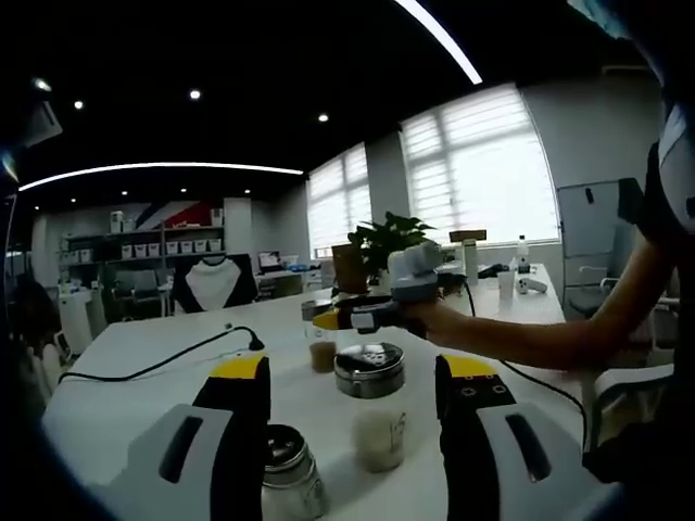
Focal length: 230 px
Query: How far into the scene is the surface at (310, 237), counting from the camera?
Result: 440 cm
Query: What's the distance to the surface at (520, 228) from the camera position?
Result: 179 cm
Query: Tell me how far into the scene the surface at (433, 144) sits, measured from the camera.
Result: 238 cm
